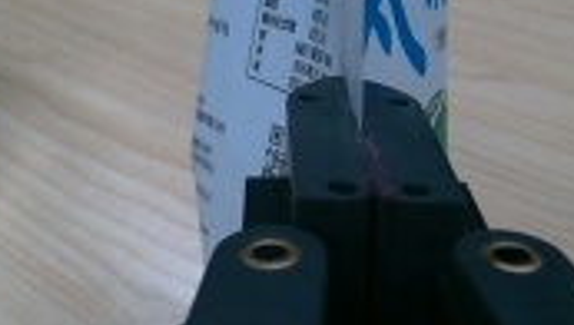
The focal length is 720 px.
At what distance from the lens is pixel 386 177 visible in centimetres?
8.3

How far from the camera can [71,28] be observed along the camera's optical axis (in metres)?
0.336

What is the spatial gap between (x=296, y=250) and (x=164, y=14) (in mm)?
285

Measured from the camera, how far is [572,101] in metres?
0.291

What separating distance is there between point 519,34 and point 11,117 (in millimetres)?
223

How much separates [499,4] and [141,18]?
0.559ft

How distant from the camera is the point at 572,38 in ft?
1.047

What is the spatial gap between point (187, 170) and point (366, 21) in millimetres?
170

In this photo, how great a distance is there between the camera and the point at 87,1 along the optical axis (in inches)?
13.85

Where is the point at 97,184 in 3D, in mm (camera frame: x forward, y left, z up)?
(267, 70, -8)

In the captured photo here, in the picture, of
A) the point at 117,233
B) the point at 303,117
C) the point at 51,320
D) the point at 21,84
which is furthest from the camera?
the point at 21,84

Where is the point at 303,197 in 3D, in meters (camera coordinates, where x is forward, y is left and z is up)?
(0.079, -0.002, -0.004)

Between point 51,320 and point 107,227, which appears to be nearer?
point 51,320

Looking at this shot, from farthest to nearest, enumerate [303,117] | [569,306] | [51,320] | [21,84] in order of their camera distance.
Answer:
[21,84] > [51,320] > [303,117] > [569,306]

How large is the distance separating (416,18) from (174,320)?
0.473ft

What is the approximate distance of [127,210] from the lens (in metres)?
0.259

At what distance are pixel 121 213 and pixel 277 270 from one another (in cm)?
19.6

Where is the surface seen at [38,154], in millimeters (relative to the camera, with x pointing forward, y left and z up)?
(279, 96, 3)

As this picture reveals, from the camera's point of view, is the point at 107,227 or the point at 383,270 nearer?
the point at 383,270

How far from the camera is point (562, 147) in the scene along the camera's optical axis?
0.898 ft

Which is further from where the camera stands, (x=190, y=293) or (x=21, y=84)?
(x=21, y=84)

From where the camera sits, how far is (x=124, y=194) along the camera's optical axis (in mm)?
264

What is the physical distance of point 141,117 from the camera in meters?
0.292
